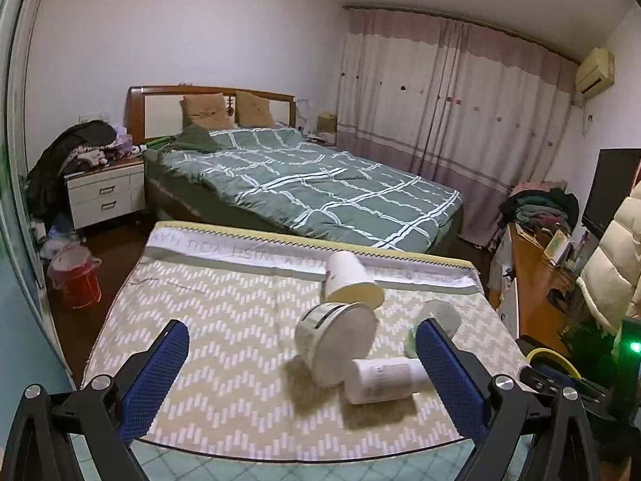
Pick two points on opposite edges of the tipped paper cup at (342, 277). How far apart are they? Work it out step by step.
True size: about 7.0 cm
Edge pixels: (325, 275), (375, 282)
Size in the image = sqrt((375 - 325)^2 + (282 - 275)^2) = 50 px
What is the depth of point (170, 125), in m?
1.967
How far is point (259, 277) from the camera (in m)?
0.417
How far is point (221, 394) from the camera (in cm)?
23.8
